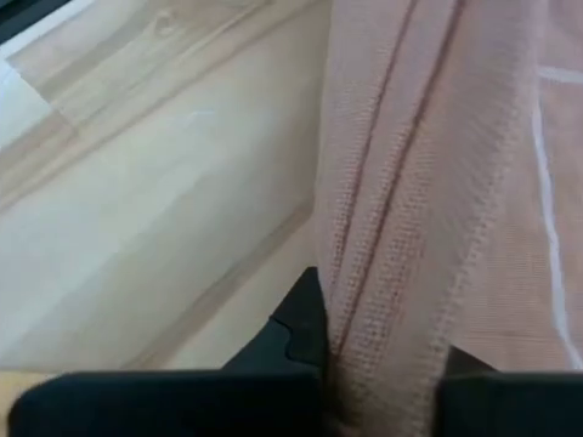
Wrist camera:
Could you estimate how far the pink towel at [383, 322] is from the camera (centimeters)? Maybe 7.3 cm.
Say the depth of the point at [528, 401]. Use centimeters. 3.5 cm.
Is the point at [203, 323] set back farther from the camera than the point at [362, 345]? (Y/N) Y
